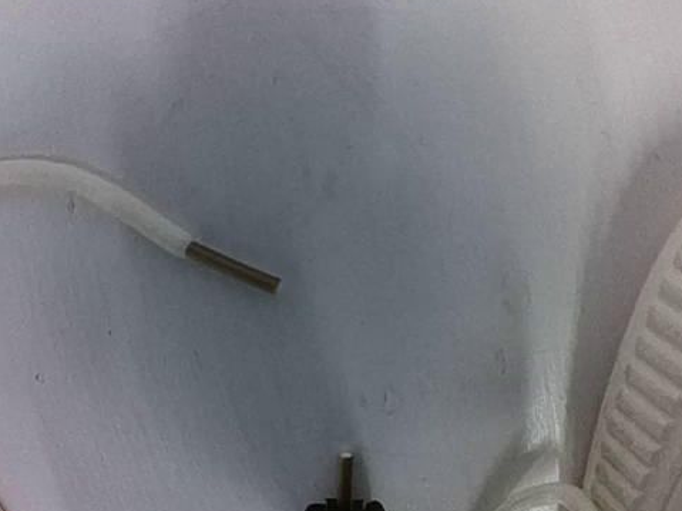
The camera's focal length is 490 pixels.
How far back from the lens is the spot at 201,23?
~9 centimeters
Find the distance between the spot at 4,430 and the camera.
~10 centimeters
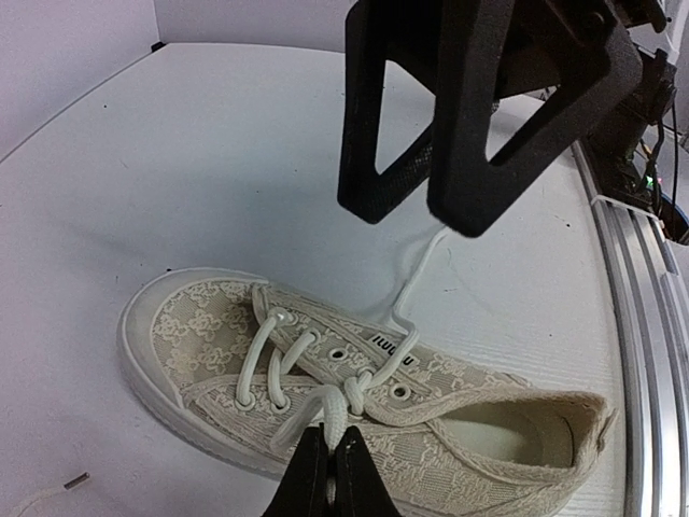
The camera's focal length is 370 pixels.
How far back from the lens is the spot at 532,64?
~10 centimeters
Find the distance between the spot at 245,458 and the camera.
~14 centimeters
